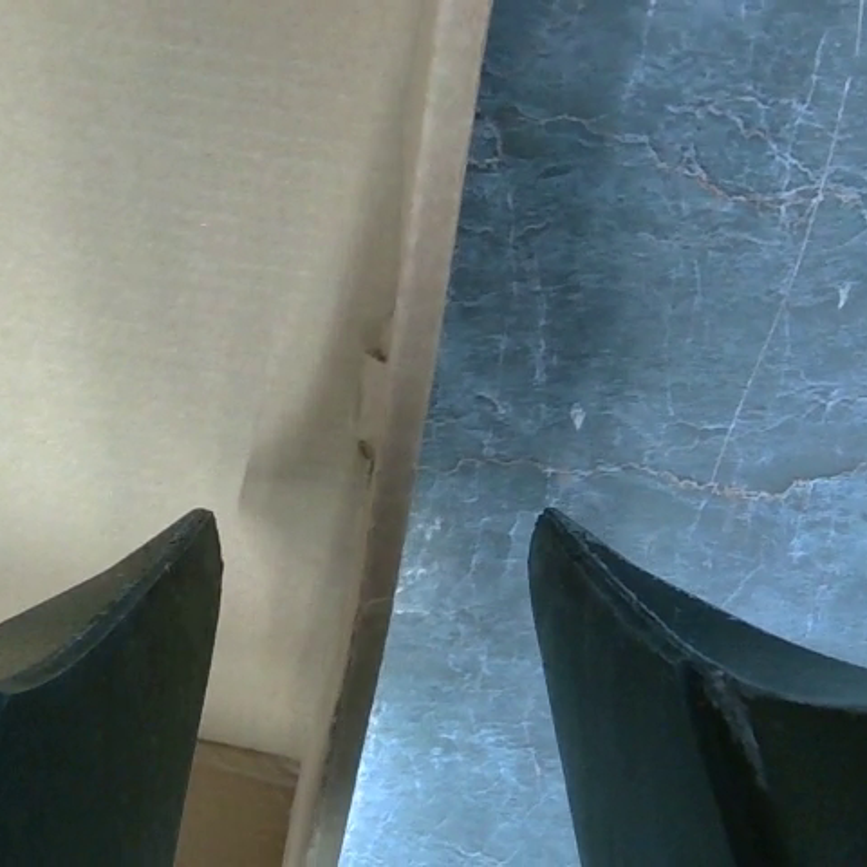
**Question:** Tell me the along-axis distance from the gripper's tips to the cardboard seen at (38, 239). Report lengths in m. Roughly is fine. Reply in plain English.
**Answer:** Estimated 0.04 m.

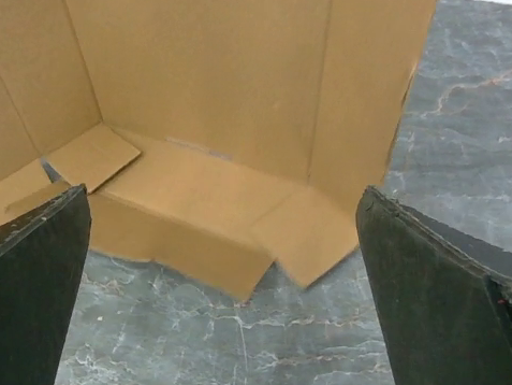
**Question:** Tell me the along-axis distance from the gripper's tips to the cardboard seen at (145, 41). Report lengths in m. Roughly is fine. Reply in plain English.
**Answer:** Estimated 0.16 m.

